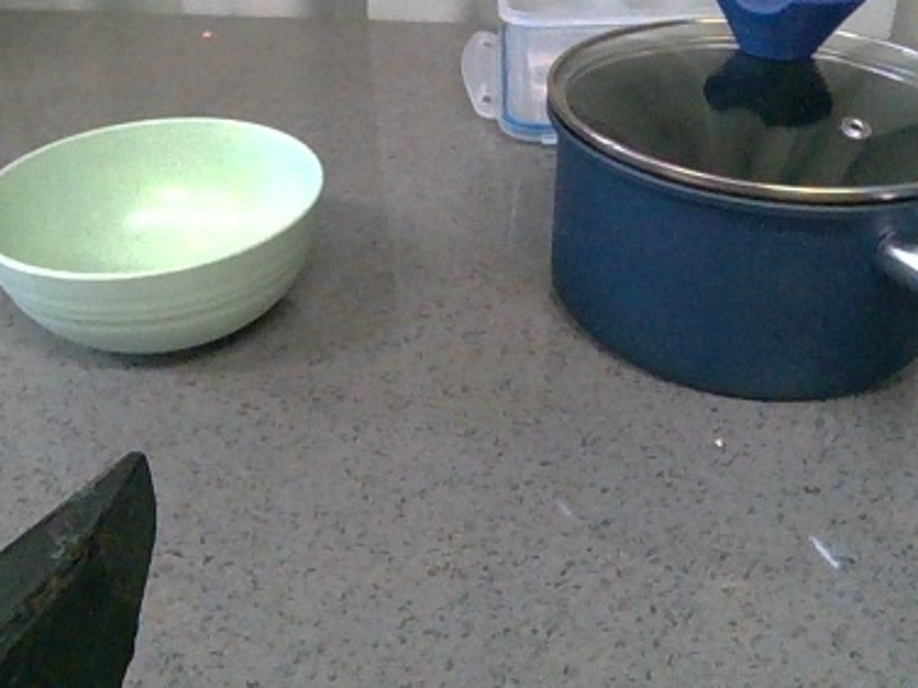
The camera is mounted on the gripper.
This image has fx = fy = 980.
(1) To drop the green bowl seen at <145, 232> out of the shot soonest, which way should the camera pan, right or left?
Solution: right
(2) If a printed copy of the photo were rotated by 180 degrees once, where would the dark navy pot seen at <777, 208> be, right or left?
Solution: left
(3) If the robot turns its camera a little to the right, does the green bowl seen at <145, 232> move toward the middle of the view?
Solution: no
